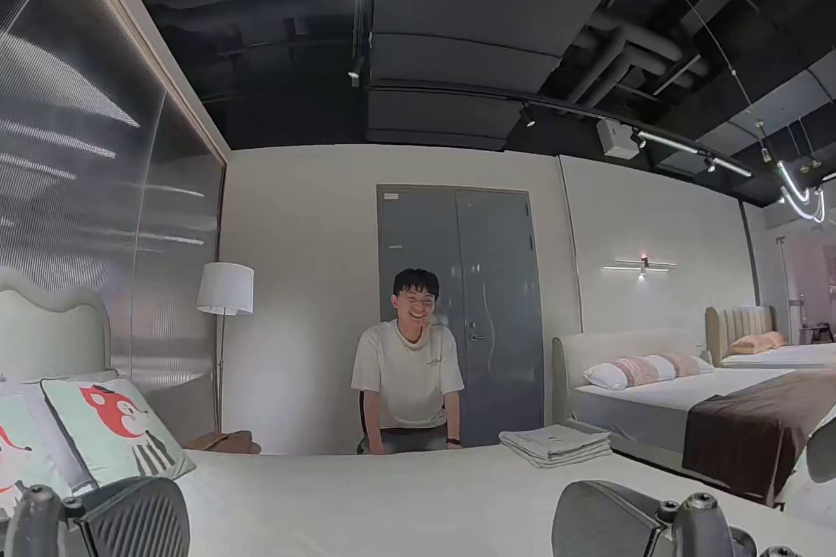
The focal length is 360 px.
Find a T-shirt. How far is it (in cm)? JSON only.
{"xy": [411, 377], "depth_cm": 148.7}
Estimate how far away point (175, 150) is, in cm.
200.7
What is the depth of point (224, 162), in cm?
289.4
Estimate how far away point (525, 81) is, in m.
2.119
